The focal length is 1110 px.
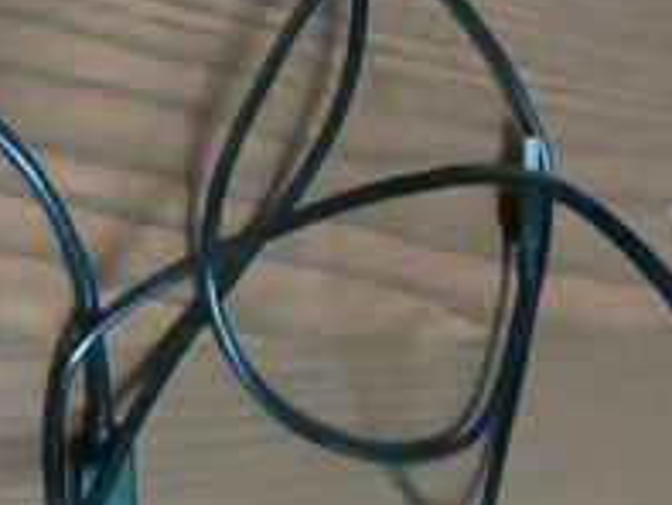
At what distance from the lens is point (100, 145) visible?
10.26 inches

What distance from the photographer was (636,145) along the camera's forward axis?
1.388 feet

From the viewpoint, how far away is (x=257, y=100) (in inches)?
11.38

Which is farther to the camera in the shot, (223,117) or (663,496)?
(663,496)

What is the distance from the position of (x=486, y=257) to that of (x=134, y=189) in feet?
0.447

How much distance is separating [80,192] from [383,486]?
0.133 meters

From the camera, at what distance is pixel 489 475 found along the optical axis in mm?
360

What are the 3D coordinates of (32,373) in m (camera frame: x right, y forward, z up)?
(-0.070, 0.248, -0.028)

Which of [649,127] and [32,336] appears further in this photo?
[649,127]

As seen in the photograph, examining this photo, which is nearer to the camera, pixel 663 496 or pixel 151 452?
pixel 151 452

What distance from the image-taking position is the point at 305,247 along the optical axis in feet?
1.009

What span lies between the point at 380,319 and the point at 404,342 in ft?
0.042

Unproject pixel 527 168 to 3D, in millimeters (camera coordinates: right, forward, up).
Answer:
(60, 370, 27)

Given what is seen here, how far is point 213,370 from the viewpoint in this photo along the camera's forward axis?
0.285m

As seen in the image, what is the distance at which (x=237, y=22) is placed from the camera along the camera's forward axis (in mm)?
290

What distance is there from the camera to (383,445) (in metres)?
0.329

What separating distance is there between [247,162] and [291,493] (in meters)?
0.091

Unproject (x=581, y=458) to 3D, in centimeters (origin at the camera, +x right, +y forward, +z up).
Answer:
(8.4, 40.0, -7.2)

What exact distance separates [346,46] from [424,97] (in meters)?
0.035

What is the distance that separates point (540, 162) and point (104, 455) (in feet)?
0.613

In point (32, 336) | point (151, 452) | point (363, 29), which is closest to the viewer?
point (32, 336)

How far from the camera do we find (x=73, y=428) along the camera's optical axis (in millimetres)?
255

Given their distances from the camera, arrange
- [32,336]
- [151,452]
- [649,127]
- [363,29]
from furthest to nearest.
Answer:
[649,127] > [363,29] > [151,452] > [32,336]
